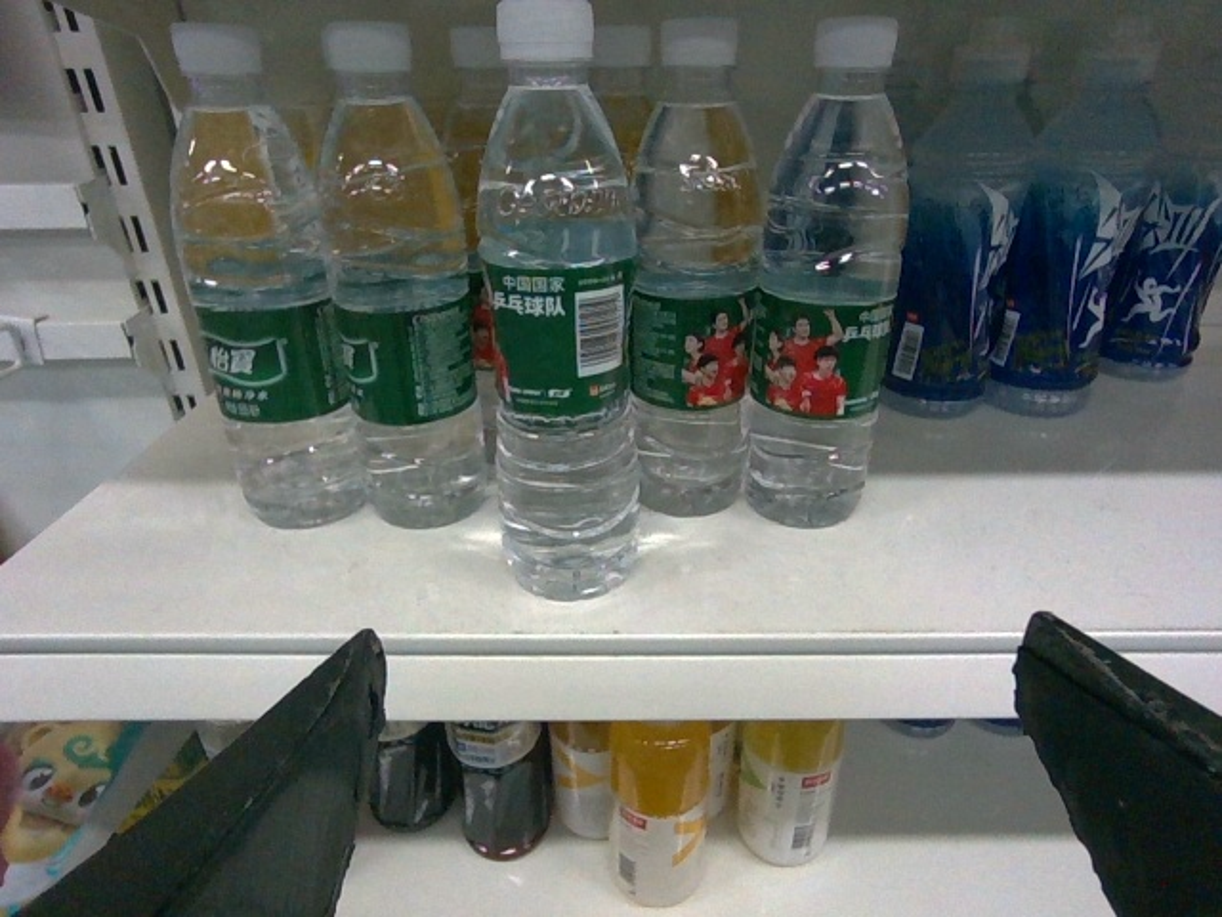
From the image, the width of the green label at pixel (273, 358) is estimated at 57 mm.
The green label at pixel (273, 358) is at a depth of 341 mm.
